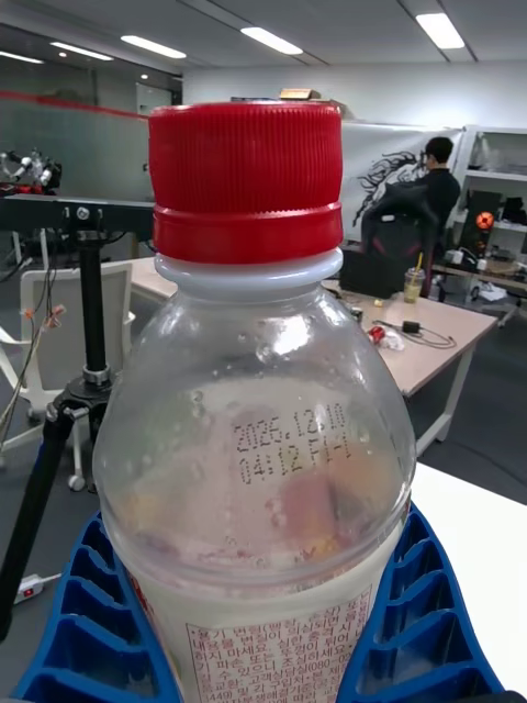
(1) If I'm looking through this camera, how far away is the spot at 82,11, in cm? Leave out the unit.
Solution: 520.2
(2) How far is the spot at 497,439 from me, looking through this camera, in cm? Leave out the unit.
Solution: 240.0
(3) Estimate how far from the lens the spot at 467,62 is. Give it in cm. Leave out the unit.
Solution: 563.5
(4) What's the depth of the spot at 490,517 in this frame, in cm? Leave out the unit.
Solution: 71.3
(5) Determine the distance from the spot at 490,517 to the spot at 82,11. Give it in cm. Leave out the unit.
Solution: 681.3
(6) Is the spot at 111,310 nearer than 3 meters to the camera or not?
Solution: yes
